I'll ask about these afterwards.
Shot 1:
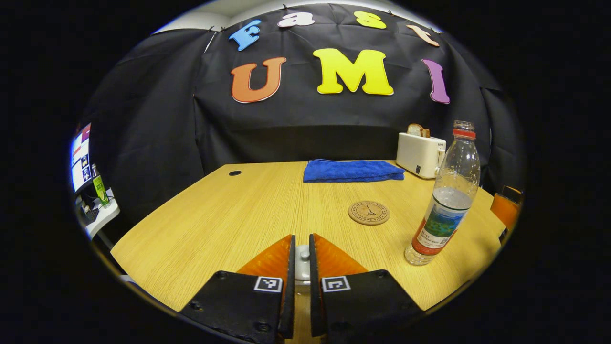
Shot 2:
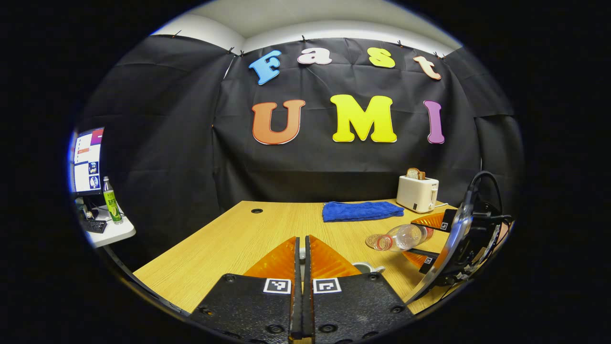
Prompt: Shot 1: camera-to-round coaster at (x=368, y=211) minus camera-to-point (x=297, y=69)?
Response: -23.6 cm

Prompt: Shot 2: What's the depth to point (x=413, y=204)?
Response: 49.9 cm

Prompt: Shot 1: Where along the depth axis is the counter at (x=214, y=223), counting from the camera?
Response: 24.0 cm

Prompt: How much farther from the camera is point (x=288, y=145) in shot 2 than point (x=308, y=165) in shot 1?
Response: 17.7 cm

